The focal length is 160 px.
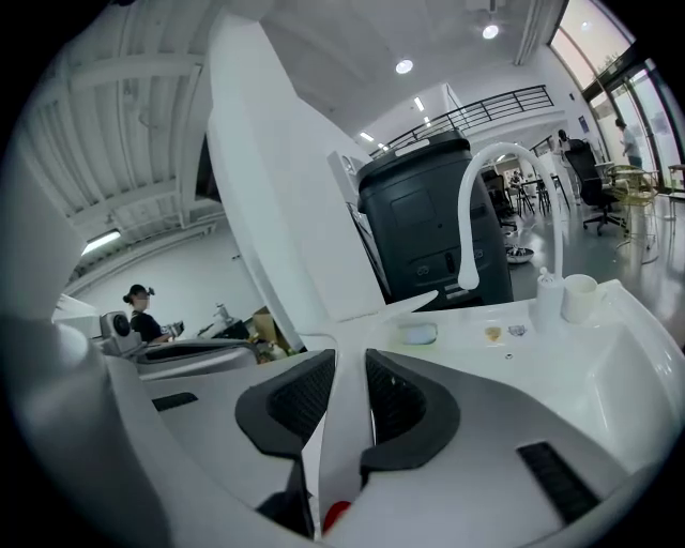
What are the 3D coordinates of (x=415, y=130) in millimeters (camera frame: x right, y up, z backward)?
(2092, 4542, -3959)

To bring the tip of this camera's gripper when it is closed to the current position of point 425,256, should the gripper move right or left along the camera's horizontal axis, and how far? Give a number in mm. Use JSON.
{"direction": "right", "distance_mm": 309}

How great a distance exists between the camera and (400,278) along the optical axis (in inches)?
27.14

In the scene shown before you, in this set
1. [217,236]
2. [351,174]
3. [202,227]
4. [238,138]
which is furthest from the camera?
[217,236]

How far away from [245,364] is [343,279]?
0.333 meters

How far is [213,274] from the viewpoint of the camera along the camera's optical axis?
116.90 inches

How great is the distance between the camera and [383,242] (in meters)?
0.681

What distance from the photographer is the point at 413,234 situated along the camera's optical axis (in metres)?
0.606

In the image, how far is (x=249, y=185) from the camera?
1.106ft

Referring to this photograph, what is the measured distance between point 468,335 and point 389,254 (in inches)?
17.64

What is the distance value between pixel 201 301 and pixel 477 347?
4.286 m

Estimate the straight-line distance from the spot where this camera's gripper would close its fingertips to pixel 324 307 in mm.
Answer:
254

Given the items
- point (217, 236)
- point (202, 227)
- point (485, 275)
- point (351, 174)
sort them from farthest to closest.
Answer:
1. point (217, 236)
2. point (202, 227)
3. point (351, 174)
4. point (485, 275)

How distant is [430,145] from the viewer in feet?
1.441

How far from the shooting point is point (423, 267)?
63.0 centimetres

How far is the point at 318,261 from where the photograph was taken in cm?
36.3

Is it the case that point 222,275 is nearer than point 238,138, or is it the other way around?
point 238,138

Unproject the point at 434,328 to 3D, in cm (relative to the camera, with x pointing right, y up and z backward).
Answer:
(20.7, -13.9, -36.2)

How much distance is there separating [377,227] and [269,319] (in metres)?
1.254

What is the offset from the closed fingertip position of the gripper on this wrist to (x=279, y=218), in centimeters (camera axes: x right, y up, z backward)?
(-14.1, 16.5, -20.9)

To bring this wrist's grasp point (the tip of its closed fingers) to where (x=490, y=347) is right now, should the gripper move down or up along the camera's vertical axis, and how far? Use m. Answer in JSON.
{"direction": "down", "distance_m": 0.104}

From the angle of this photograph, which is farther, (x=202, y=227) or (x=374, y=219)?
(x=202, y=227)

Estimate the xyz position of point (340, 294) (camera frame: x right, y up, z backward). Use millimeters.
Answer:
(-23, -57, -398)

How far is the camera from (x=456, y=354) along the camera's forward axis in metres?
0.286

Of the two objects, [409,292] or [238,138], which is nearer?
[238,138]

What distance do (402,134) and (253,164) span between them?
6293 mm

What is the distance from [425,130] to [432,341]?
616.9 centimetres
